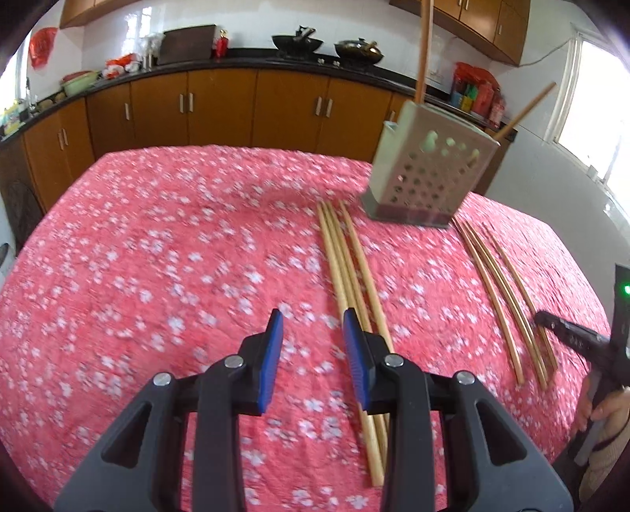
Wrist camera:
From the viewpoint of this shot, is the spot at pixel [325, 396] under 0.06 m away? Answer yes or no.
no
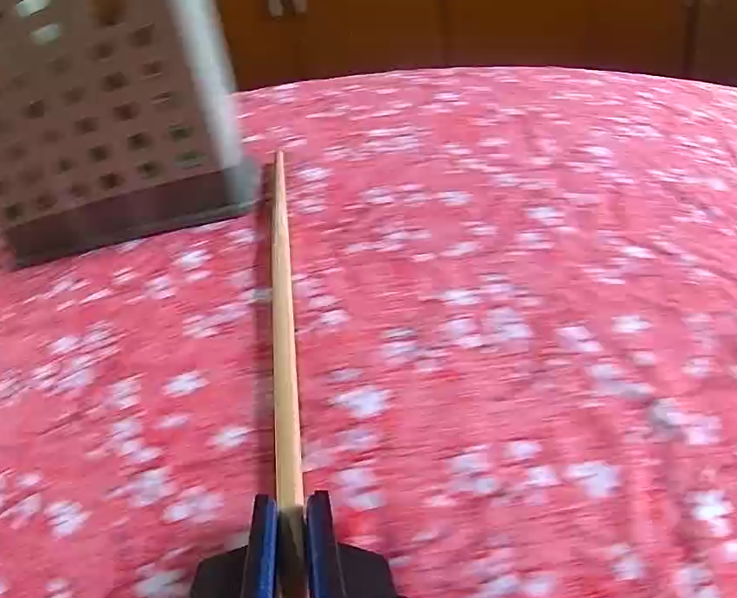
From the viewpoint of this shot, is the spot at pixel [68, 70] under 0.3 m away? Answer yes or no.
yes
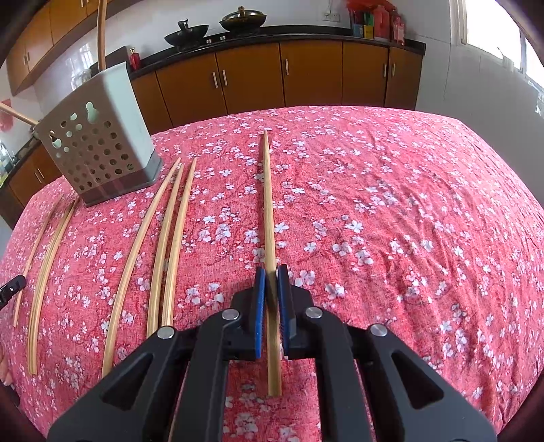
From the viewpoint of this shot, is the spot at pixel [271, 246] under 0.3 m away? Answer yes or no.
yes
